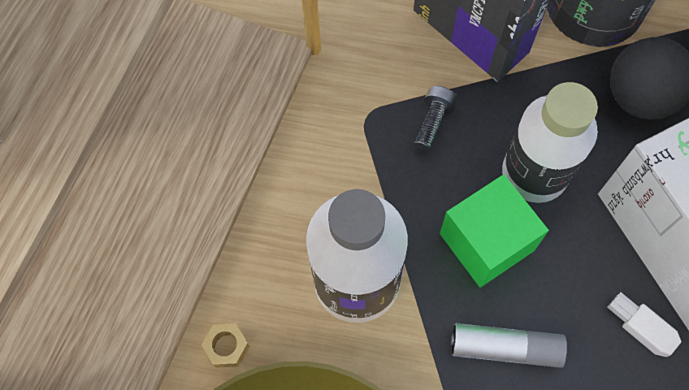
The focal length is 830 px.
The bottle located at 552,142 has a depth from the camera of 499 millimetres.
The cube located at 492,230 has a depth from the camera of 520 millimetres.
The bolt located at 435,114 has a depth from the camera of 582 millimetres.
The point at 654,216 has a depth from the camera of 515 millimetres.
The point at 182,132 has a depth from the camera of 589 millimetres.
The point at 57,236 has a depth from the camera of 563 millimetres.
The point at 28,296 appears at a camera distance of 549 millimetres.
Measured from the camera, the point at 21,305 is 547 millimetres away.
